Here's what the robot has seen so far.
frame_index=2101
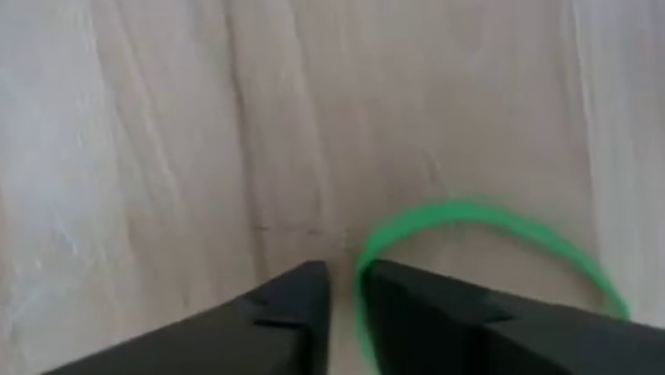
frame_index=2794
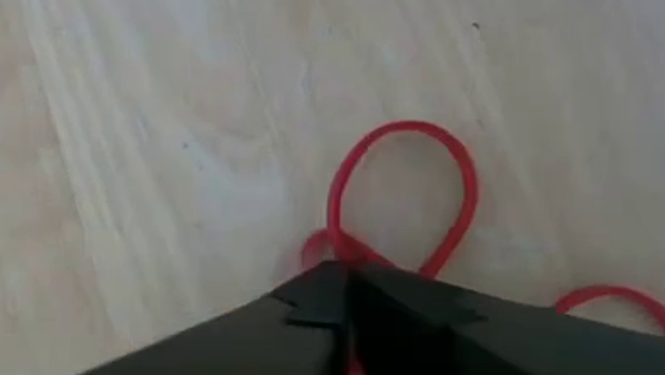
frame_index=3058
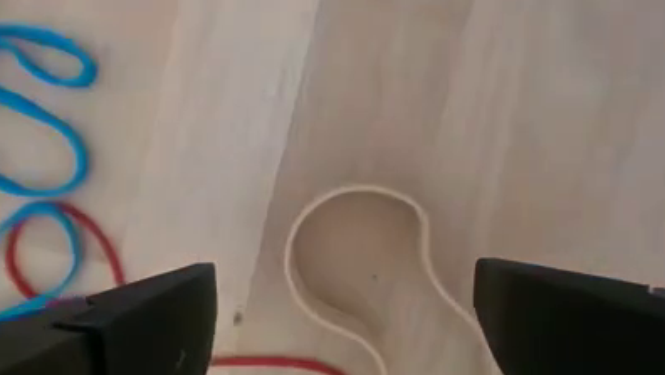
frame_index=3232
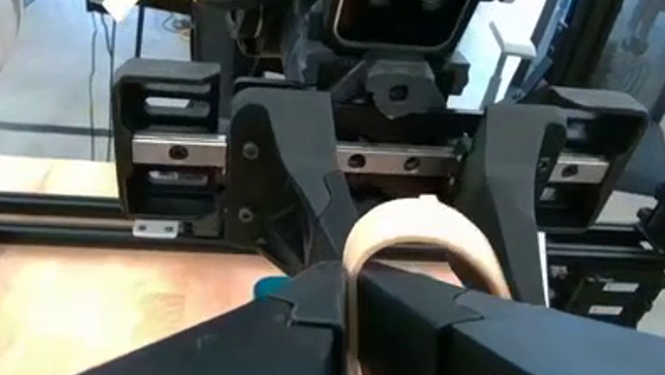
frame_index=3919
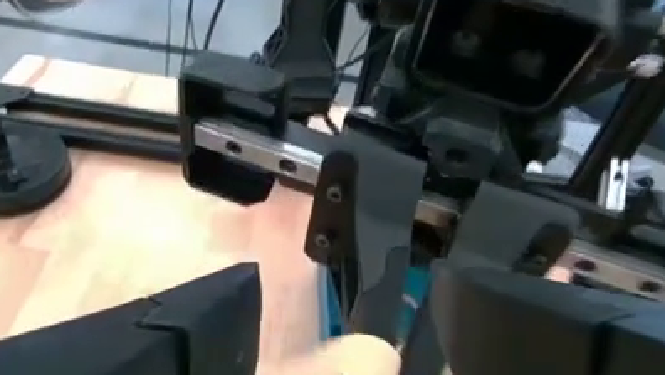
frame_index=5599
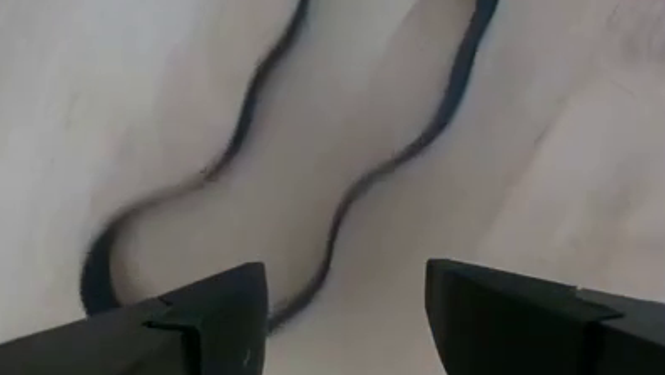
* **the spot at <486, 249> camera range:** 14.7 cm.
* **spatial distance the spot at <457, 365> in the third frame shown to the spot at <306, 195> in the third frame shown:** 7.6 cm.
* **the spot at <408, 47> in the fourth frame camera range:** 19.4 cm.
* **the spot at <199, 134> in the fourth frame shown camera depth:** 18.3 cm.
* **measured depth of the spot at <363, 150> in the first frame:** 10.1 cm.
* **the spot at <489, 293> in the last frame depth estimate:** 8.4 cm.
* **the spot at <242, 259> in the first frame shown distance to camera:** 10.1 cm.
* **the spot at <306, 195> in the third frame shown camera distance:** 18.2 cm.
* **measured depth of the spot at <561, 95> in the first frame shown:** 10.3 cm.
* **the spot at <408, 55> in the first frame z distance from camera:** 10.0 cm.
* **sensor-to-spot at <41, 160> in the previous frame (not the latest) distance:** 55.8 cm.
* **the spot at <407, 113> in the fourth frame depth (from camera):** 19.3 cm.
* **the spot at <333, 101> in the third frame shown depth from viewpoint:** 18.0 cm.
